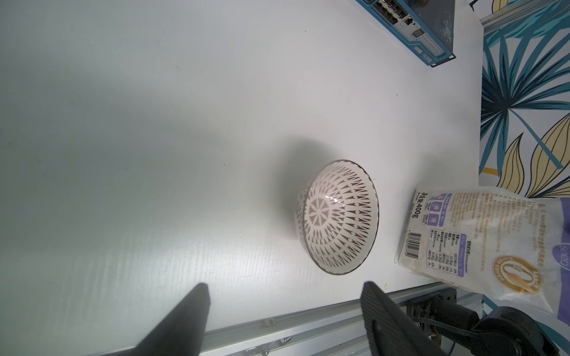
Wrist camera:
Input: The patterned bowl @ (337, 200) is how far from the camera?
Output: ~10.3 inches
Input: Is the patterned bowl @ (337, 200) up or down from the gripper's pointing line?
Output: down
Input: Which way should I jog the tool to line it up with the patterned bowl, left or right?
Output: right
